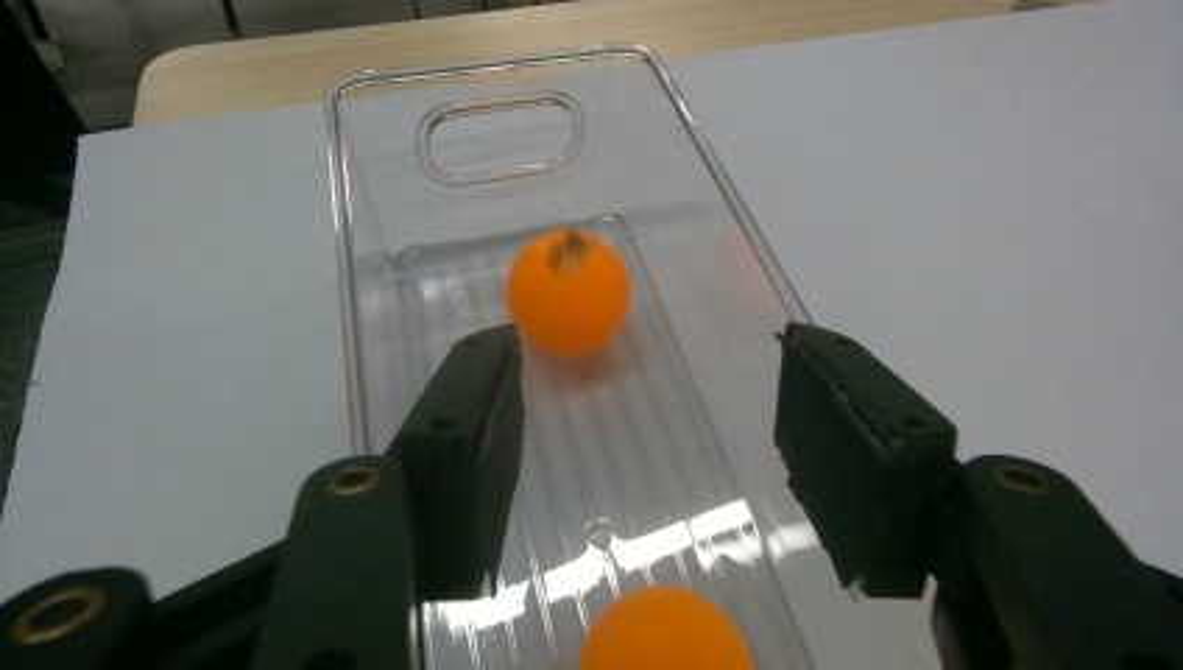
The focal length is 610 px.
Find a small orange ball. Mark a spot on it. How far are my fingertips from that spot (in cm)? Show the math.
Where the fingertips would meet: at (643, 375), depth ~ 11.4 cm
Small orange ball: at (567, 291), depth ~ 18.4 cm
Forward = object depth - fingertip depth = 18.4 - 11.4 = 7.0 cm
Right of the fingertips ~ -1.7 cm
Down from the fingertips ~ -2.1 cm
Straight-line distance = sqrt(forward**2 + right**2 + down**2) = sqrt(7.0**2 + (-1.7)**2 + (-2.1)**2) = 7.5 cm
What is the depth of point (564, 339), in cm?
19.1
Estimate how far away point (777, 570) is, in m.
0.175
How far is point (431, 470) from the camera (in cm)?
7.3
